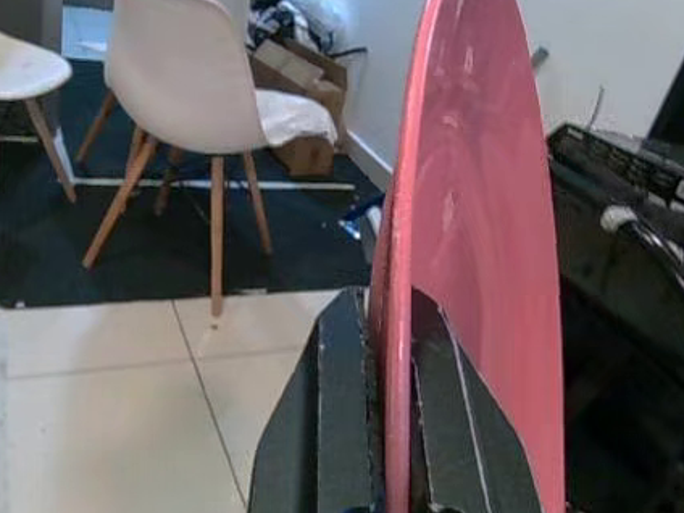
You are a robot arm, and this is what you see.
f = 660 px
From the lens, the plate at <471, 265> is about 185 mm away.
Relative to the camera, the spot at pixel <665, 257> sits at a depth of 677 mm.
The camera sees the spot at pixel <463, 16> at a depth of 142 mm.
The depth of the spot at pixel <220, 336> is 1299 mm.
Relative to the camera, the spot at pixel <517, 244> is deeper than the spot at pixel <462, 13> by 62 mm.
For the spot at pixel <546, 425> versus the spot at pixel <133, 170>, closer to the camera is the spot at pixel <546, 425>.
